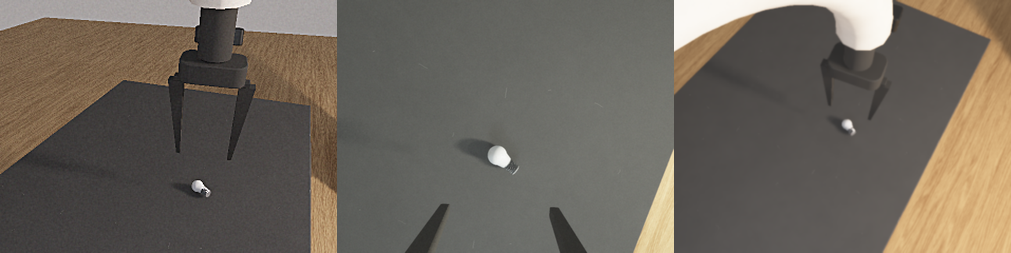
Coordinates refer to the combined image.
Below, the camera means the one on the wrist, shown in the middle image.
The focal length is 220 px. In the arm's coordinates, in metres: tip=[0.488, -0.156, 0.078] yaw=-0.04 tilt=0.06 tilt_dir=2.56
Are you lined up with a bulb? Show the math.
Bulb: at (502, 159)
Spot straight below the gripper: (505, 164)
Offset right in the picture: about -0.003 m
Offset up in the picture: about 0.012 m
Picture right, in the arm's axes = (cos(yaw), sin(yaw)) = (cos(-0.04), sin(-0.04)) = (0.999, -0.040)
Picture up, in the arm's axes = (-sin(yaw), cos(yaw)) = (0.040, 0.999)
Move = offset right * picture right + offset up * picture up = -0.003 * (0.999, -0.040) + 0.012 * (0.040, 0.999) = (-0.003, 0.012) m
Target = tip + move = (0.488, -0.156) + (-0.003, 0.012) = (0.485, -0.144) m
Length of the move = sqrt((-0.003)^2 + 0.012^2) = 0.012 m
Lined up (within 0.02 m)? 0.012 < 0.02, so yes
